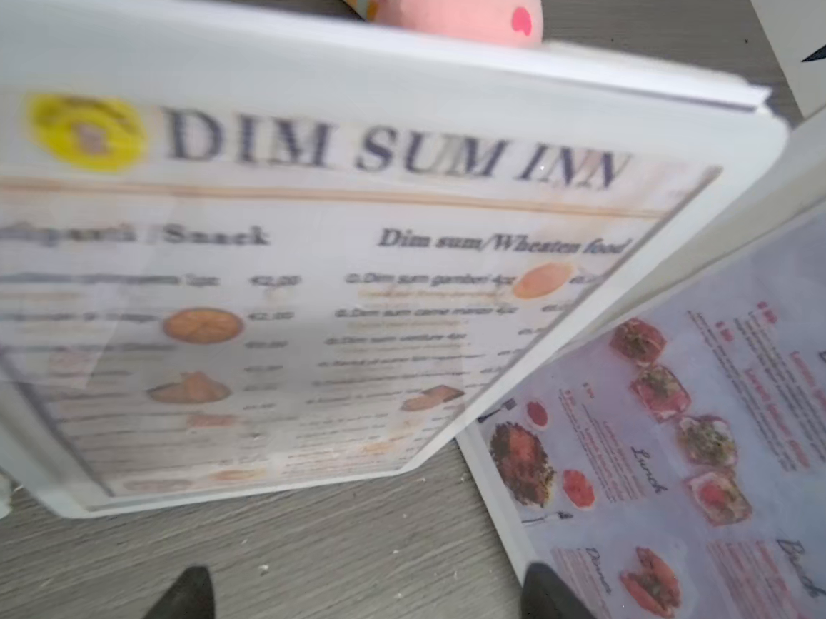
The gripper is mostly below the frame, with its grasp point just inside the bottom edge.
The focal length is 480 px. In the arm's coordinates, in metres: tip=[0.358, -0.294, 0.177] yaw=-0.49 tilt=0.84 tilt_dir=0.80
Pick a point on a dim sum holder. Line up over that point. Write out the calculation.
Dim sum holder: pixel (253, 283)
Spot straight below the gripper: (264, 535)
Error right in the image ≈ -0.026 m
Error up in the image ≈ 0.057 m
Image right, in the arm's axes = (cos(yaw), sin(yaw)) = (cos(-0.49), sin(-0.49)) = (0.882, -0.471)
Image up, in the arm's axes = (-sin(yaw), cos(yaw)) = (0.471, 0.882)
Move = error right × image right + error up × image up = -0.026 × (0.882, -0.471) + 0.057 × (0.471, 0.882) = (0.004, 0.063) m
New position = tip + move = (0.358, -0.294) + (0.004, 0.063) = (0.362, -0.231) m
Distance to move = √(0.004² + 0.063²) = 0.063 m
Lined up already (within 0.02 m)? 0.063 ≥ 0.02, so no
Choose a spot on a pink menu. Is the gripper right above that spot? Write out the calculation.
Pink menu: pixel (772, 466)
Spot straight below the gripper: (264, 535)
Error right in the image ≈ 0.140 m
Error up in the image ≈ 0.026 m
Image right, in the arm's axes = (cos(yaw), sin(yaw)) = (cos(-0.49), sin(-0.49)) = (0.882, -0.471)
Image up, in the arm's axes = (-sin(yaw), cos(yaw)) = (0.471, 0.882)
Move = error right × image right + error up × image up = 0.140 × (0.882, -0.471) + 0.026 × (0.471, 0.882) = (0.136, -0.043) m
New position = tip + move = (0.358, -0.294) + (0.136, -0.043) = (0.494, -0.337) m
Distance to move = √(0.136² + (-0.043)²) = 0.143 m
Lined up (within 0.02 m)? 0.143 ≥ 0.02, so no
